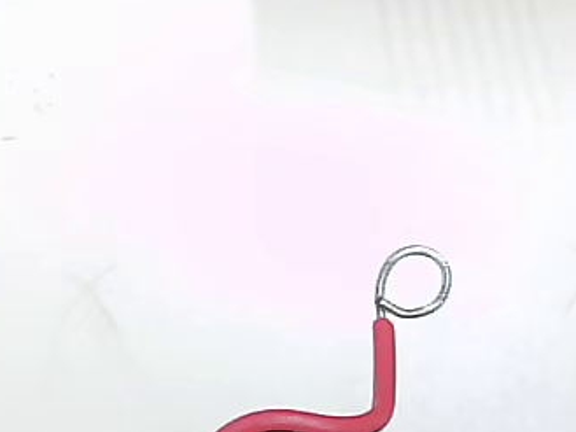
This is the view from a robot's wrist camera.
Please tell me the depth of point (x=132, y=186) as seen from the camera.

10.3in

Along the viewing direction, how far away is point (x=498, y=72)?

10.9in

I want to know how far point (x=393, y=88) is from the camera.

10.8in

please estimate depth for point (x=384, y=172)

10.4in

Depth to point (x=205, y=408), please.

9.4in

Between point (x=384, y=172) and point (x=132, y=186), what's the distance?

2.2in

